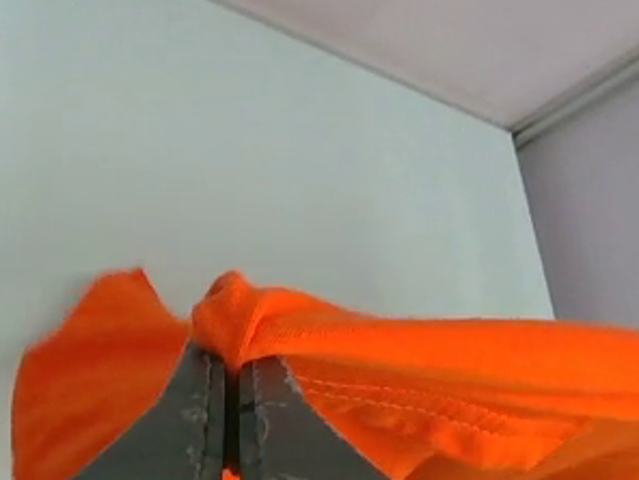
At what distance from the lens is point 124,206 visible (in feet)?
2.425

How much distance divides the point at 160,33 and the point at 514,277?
536 mm

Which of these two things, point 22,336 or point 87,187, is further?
point 87,187

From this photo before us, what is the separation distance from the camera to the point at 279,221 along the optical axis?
0.859m

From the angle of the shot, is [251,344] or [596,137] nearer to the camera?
[251,344]

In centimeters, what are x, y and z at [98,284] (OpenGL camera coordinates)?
(-18.2, -3.6, -67.9)

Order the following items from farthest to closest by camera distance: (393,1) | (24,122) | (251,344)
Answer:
1. (393,1)
2. (24,122)
3. (251,344)

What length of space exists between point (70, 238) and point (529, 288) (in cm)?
63.0

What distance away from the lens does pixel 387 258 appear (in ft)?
3.096

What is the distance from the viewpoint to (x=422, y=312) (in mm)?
944

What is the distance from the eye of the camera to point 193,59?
878 millimetres

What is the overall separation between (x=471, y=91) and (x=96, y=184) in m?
0.623

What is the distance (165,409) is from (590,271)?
3.618ft

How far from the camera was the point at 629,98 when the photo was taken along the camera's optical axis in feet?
3.776

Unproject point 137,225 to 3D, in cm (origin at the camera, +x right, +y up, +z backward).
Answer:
(-16.3, 1.3, -74.1)

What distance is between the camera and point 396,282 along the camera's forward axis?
36.84 inches

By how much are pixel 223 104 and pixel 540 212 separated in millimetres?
546

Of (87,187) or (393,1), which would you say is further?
(393,1)

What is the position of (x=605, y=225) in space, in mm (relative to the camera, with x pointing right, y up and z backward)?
(371, 18, -1137)

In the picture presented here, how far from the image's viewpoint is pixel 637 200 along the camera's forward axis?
1110mm

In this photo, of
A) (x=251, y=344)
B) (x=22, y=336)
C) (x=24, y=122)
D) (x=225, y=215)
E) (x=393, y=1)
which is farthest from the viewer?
(x=393, y=1)

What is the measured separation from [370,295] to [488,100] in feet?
1.409

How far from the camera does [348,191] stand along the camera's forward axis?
951 mm
